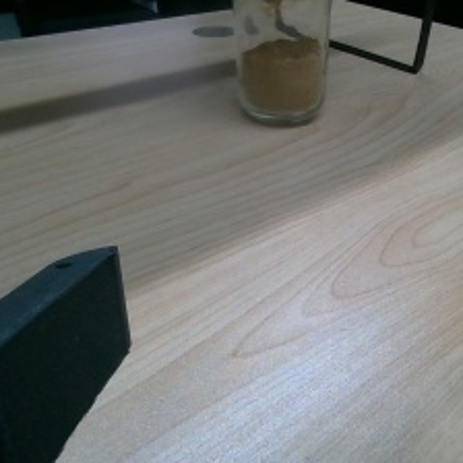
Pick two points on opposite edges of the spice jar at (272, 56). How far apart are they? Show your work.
Actual span ≈ 4.6 cm
Edge pixels: (236, 56), (327, 56)
Span in the image = 327 − 236 = 91 px
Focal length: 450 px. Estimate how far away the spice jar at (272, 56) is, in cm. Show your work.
Depth = focal length × actual span / span in the image = 450 × 4.6 / 91 = 22.7 cm
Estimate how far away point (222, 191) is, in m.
0.185
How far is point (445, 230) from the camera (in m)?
0.167
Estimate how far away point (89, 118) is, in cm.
24.3
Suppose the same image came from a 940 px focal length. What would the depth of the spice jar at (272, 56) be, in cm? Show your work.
Depth = focal length × actual span / span in the image = 940 × 4.6 / 91 = 47.5 cm
